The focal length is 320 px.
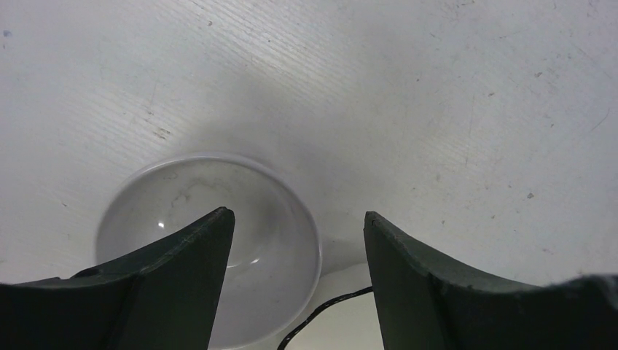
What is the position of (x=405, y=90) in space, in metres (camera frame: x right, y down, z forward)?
(0.061, -0.055, 0.196)

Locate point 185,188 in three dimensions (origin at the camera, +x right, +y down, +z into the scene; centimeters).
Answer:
(-7.5, 0.6, 19.5)

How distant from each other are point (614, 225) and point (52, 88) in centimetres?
40.4

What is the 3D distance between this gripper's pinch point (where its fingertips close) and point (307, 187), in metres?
0.058

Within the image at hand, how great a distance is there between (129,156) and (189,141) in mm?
36

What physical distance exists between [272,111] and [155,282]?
0.132m

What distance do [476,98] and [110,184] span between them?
237 mm

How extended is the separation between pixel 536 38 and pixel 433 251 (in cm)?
18.7

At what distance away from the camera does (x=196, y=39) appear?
0.172m

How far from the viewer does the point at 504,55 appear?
197 millimetres

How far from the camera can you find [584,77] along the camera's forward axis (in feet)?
0.684

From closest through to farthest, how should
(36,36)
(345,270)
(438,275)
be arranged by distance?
(438,275)
(36,36)
(345,270)

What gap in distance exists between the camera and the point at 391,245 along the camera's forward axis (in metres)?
0.095

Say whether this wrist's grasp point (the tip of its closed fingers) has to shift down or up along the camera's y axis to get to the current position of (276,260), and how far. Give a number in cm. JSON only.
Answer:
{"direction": "down", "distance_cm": 3.9}

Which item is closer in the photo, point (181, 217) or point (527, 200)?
point (181, 217)

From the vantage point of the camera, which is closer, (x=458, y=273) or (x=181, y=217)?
(x=458, y=273)

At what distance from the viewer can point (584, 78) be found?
0.686ft

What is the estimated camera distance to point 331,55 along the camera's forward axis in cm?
18.4

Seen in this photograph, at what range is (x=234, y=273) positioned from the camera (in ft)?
0.698

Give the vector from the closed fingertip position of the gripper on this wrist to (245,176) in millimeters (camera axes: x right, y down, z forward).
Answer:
(-33, -19, 48)

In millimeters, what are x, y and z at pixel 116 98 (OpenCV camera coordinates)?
(-107, -45, 175)

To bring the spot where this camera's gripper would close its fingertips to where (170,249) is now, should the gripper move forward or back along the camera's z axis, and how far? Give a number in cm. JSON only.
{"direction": "back", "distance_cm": 6.0}

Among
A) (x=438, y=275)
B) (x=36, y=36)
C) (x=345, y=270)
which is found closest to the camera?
(x=438, y=275)

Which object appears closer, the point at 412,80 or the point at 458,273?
the point at 458,273

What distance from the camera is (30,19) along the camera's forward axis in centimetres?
15.9

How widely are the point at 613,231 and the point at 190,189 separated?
327 mm

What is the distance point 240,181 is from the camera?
0.649 ft
